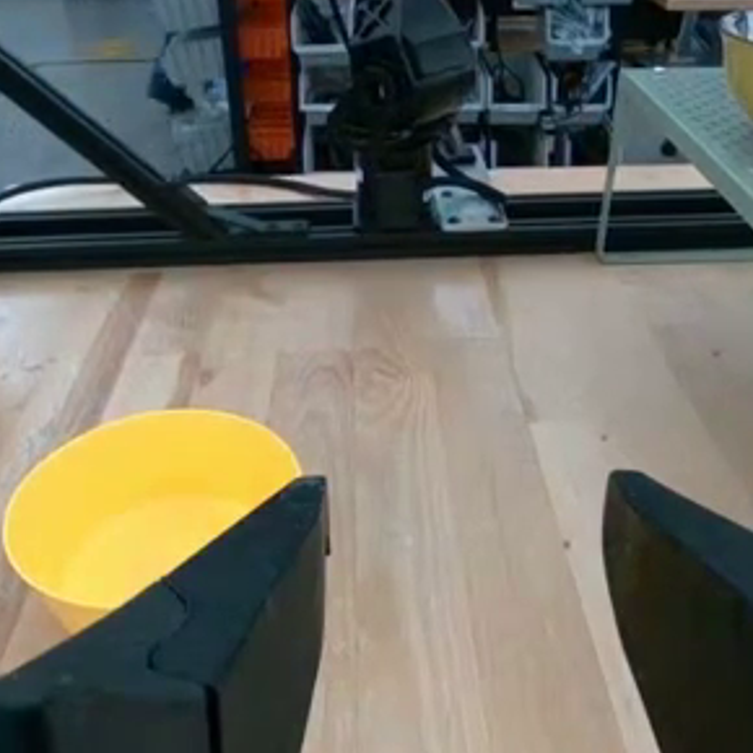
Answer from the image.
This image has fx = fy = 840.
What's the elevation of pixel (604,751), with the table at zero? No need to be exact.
0 mm
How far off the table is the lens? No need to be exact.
275 mm
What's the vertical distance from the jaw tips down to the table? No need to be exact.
200 mm
